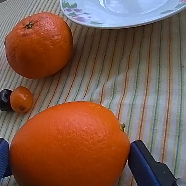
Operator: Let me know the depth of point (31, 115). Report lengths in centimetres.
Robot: 19.2 centimetres
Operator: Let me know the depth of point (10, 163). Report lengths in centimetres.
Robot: 10.4 centimetres
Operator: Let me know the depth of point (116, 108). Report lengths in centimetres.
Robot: 15.8 centimetres
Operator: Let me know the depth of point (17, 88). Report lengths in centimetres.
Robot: 19.4 centimetres
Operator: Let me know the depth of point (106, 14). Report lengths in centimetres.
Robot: 20.8 centimetres
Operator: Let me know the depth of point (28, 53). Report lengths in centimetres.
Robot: 17.4 centimetres
